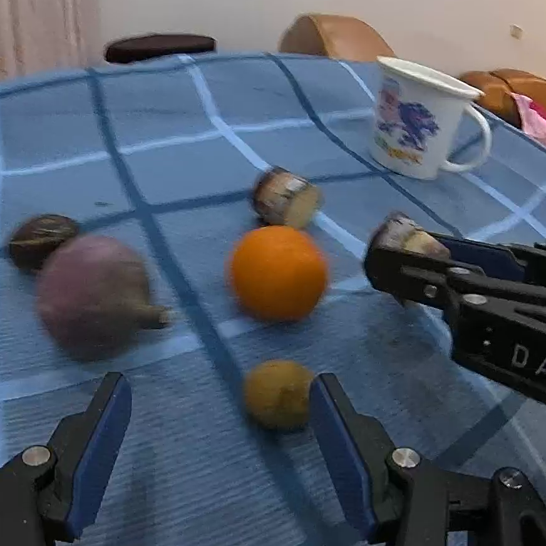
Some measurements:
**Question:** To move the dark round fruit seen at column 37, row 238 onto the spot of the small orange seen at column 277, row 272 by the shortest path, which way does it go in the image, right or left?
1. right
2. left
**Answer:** 1

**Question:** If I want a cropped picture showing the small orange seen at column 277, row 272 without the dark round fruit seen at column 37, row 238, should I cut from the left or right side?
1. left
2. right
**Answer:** 1

